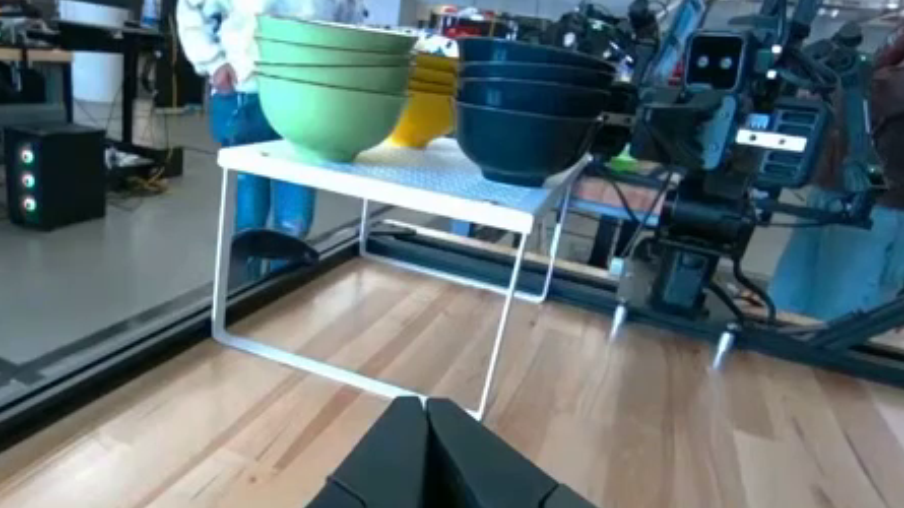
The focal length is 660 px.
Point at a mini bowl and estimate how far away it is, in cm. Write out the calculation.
Location: (541, 98)
Edges: (460, 87), (603, 106)
Span in the image = √((603 − 460)² + (106 − 87)²) = 144 px
Actual span ≈ 10.4 cm
Distance = focal length × actual span / span in the image = 660 × 10.4 / 144 = 47.7 cm
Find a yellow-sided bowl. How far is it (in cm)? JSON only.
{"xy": [429, 110], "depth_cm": 59.7}
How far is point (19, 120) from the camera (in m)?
3.59
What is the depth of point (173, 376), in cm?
47.4
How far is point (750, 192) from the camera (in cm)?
64.5
